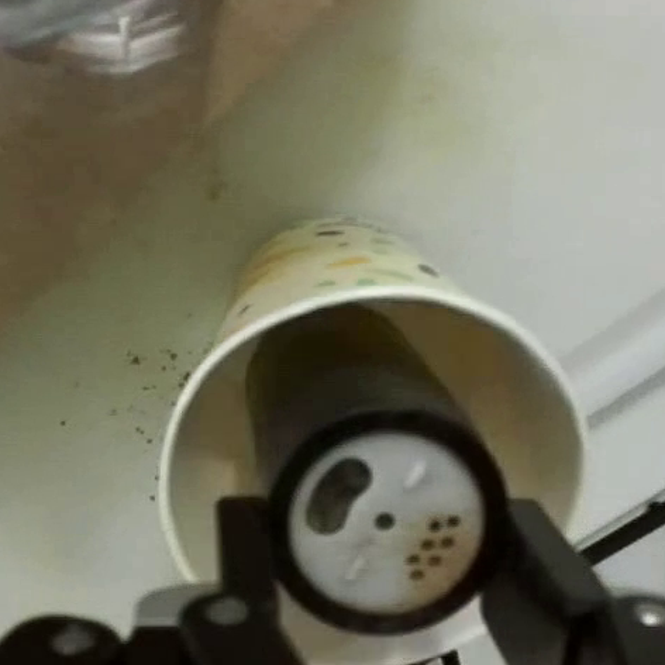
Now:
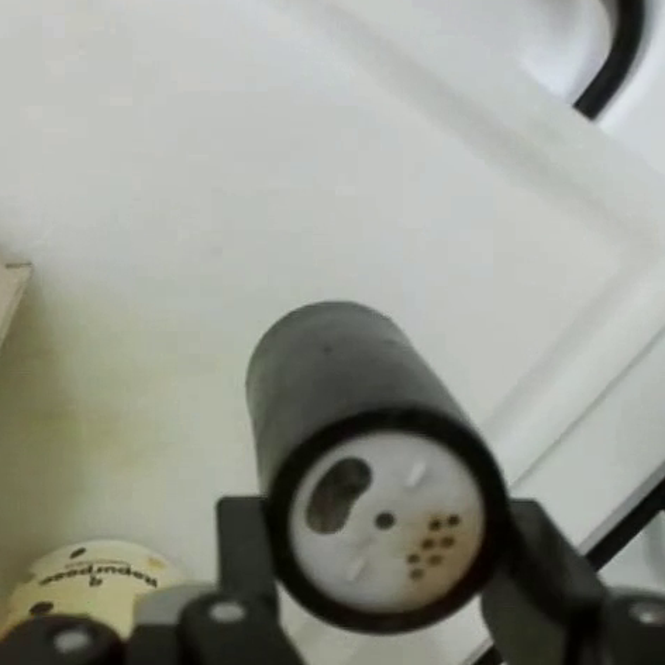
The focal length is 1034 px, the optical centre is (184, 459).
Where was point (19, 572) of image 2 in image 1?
[268, 236]
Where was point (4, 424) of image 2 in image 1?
[333, 55]
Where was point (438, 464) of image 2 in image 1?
moved
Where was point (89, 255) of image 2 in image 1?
out of view
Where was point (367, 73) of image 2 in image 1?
out of view
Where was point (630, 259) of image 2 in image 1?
out of view
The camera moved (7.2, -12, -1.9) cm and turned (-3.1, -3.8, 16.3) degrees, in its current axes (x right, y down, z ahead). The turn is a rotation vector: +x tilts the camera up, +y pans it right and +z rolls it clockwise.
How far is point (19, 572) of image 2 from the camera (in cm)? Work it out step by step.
Same point in image 1: (268, 236)
Lens distortion: small
Corrected for the turn = (268, 236) rotated by (3.1, 3.8, -16.3) degrees = (263, 151)
Disparity in y = 151 - 572 = -421 px
Pixels from centre = 151 - 459 = -308 px
Depth = (focal length · move down - pixels from centre · move ahead) / disparity = (1034 · (-12) - (-308) · (-1.9)) / (-421) = (-12408 - 585.2) / (-421) = -12993.2 / (-421) = 30.9 cm
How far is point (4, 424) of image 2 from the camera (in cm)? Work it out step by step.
Same point in image 1: (333, 55)
Lens distortion: small
Corrected for the turn = (333, 55) rotated by (3.1, 3.8, -16.3) degrees = (275, -50)
Disparity in y = -50 - 424 = -474 px
Pixels from centre = -50 - 459 = -509 px
Depth = (focal length · move down - pixels from centre · move ahead) / disparity = (1034 · (-12) - (-509) · (-1.9)) / (-474) = (-12408 - 967.1) / (-474) = -13375.1 / (-474) = 28.2 cm
